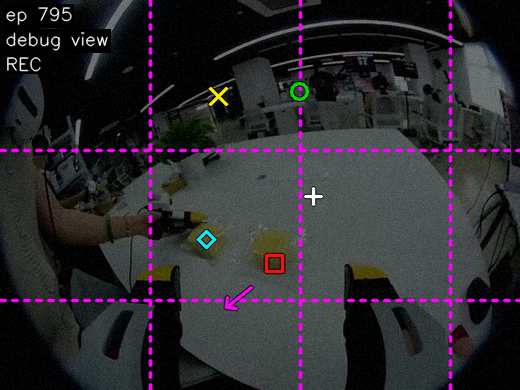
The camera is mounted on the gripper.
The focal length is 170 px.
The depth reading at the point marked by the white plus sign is 47.4 cm.
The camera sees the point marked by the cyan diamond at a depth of 38.2 cm.
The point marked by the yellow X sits 473.5 cm from the camera.
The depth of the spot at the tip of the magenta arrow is 26.0 cm.
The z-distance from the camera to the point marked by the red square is 31.0 cm.
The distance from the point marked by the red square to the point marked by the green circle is 580.0 cm.
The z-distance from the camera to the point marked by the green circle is 482.9 cm.
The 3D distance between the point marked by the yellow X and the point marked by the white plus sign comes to 542.7 cm.
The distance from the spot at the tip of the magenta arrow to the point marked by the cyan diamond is 17.1 cm.
